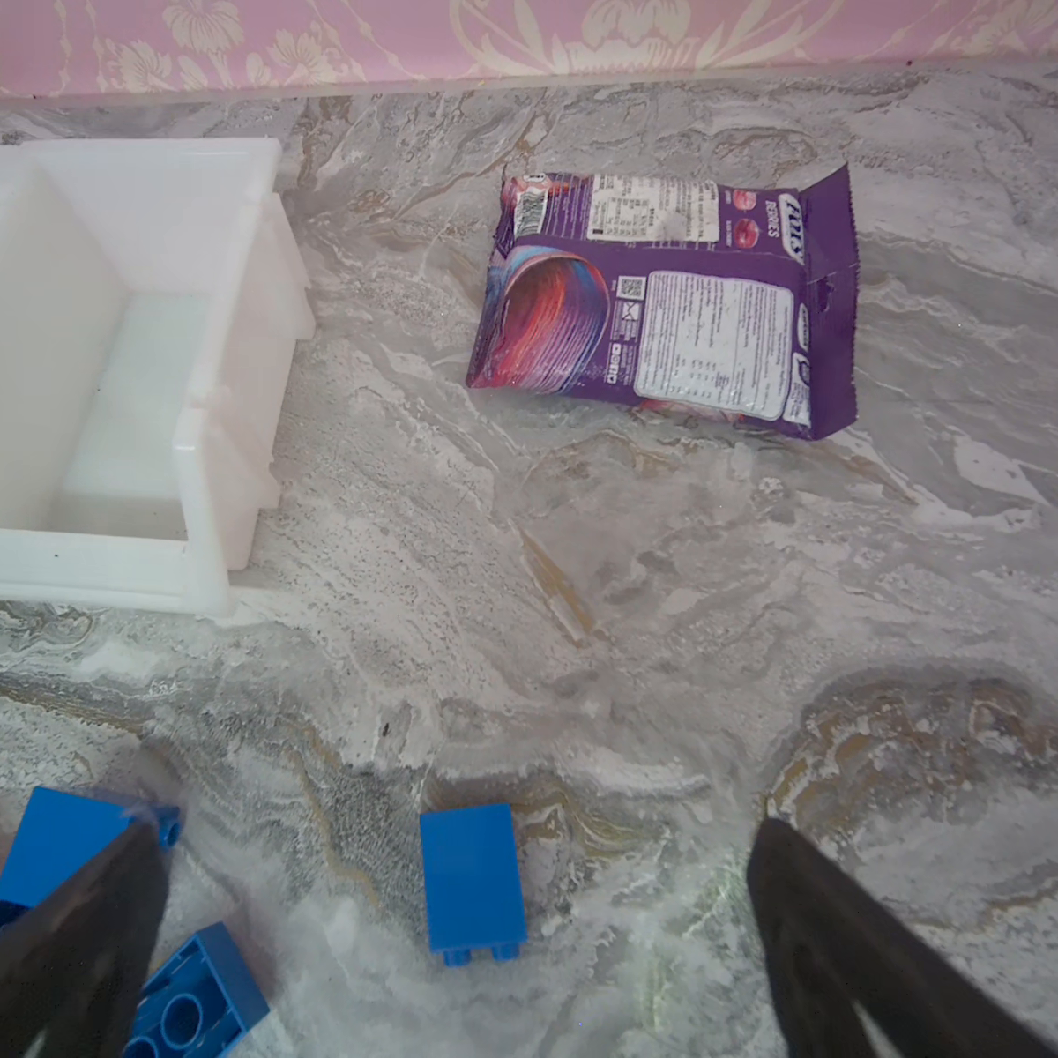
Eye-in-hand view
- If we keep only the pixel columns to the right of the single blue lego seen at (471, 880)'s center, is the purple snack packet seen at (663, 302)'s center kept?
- yes
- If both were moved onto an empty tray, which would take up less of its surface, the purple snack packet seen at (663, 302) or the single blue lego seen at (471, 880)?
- the single blue lego
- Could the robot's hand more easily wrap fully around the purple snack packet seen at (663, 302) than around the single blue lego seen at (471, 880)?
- no
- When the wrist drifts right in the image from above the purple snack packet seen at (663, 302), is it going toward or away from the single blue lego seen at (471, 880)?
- away from
